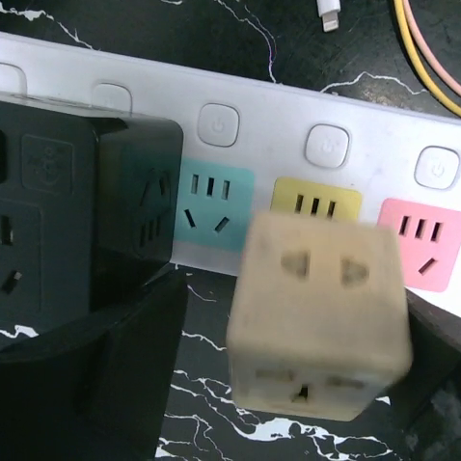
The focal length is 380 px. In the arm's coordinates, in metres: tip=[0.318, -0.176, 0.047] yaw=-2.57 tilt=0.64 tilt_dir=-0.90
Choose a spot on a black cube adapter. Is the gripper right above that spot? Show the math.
Black cube adapter: at (77, 180)
Going straight down, the gripper lands at: (281, 281)
Offset right in the image: about -0.045 m
Offset up in the image: about 0.043 m
Image right, in the arm's axes = (cos(yaw), sin(yaw)) = (cos(-2.57), sin(-2.57)) = (-0.841, -0.541)
Image up, in the arm's axes = (-sin(yaw), cos(yaw)) = (0.541, -0.841)
Move = offset right * image right + offset up * image up = -0.045 * (-0.841, -0.541) + 0.043 * (0.541, -0.841) = (0.061, -0.012) m
Goal = tip + move = (0.318, -0.176) + (0.061, -0.012) = (0.379, -0.188) m
Distance to move = sqrt(0.061^2 + (-0.012)^2) = 0.062 m
Lined up (within 0.02 m)? 0.062 >= 0.02, so no
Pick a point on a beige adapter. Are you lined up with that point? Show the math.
Beige adapter: at (319, 339)
Going straight down, the gripper lands at: (281, 281)
Offset right in the image: about 0.014 m
Offset up in the image: about 0.004 m
Image right, in the arm's axes = (cos(yaw), sin(yaw)) = (cos(-2.57), sin(-2.57)) = (-0.841, -0.541)
Image up, in the arm's axes = (-sin(yaw), cos(yaw)) = (0.541, -0.841)
Move = offset right * image right + offset up * image up = 0.014 * (-0.841, -0.541) + 0.004 * (0.541, -0.841) = (-0.010, -0.011) m
Goal = tip + move = (0.318, -0.176) + (-0.010, -0.011) = (0.308, -0.187) m
Distance to move = sqrt((-0.010)^2 + (-0.011)^2) = 0.015 m
Lined up (within 0.02 m)? 0.015 < 0.02, so yes
